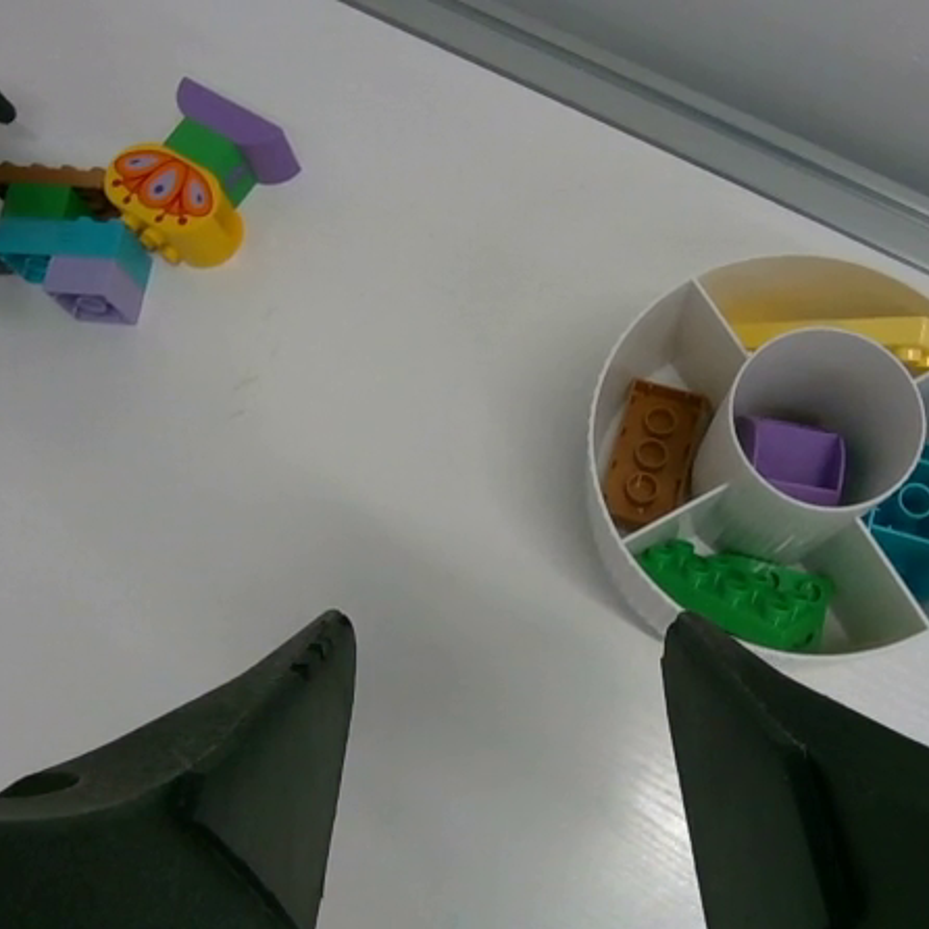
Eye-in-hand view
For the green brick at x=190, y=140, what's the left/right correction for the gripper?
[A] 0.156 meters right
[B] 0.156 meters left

B

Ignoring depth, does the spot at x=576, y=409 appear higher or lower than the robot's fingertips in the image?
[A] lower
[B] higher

B

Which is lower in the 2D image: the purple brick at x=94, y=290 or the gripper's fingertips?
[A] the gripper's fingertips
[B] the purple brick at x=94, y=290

A

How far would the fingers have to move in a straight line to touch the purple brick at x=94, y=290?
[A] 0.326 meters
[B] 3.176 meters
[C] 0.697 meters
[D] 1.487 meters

A

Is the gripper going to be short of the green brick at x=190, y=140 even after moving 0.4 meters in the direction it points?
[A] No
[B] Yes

A

